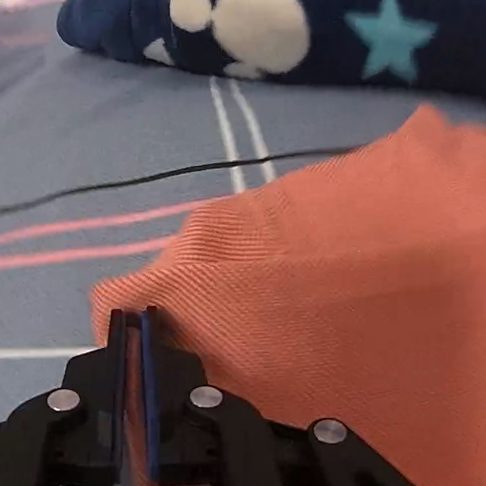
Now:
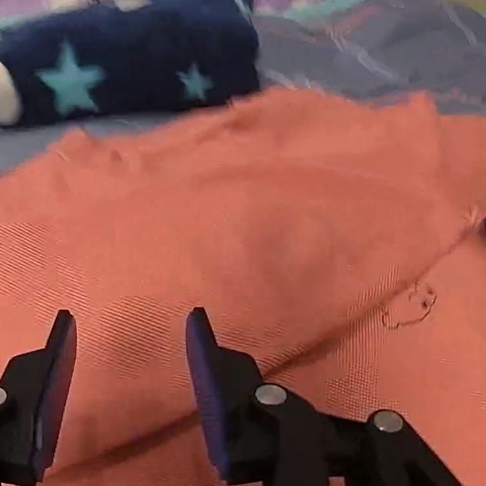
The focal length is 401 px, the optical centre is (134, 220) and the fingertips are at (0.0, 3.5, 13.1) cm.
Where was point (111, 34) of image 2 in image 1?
out of view
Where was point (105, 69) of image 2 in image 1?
[438, 29]
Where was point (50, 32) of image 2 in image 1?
out of view
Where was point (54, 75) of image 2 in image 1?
[370, 22]
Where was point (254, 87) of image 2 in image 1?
out of view
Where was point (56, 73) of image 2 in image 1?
[373, 20]
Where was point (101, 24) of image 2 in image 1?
out of view
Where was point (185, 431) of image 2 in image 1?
out of view
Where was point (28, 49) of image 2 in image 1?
out of view
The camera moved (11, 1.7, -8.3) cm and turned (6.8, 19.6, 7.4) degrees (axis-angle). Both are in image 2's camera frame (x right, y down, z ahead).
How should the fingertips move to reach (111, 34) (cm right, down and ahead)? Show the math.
In image 1: out of view, so can't triangulate
Depth ≈ 28.2 cm
Right of the camera ≈ -1.7 cm
Down from the camera ≈ -14.1 cm
From the fingertips = (right, down, depth) - fingertips = (-1.7, -14.1, 28.2) - (0.0, 3.5, 13.1) = (-1.7, -17.6, 15.1) cm
Would closing now pinch that exact spot? no
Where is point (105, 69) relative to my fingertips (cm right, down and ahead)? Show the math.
In image 1: (438, 29)
Lens distortion: too large to triangulate
Depth ≈ 28.9 cm
Right of the camera ≈ -2.2 cm
Down from the camera ≈ -11.4 cm
From the fingertips = (right, down, depth) - fingertips = (-2.2, -11.4, 28.9) - (0.0, 3.5, 13.1) = (-2.2, -14.9, 15.8) cm
Would closing now pinch that exact spot? no
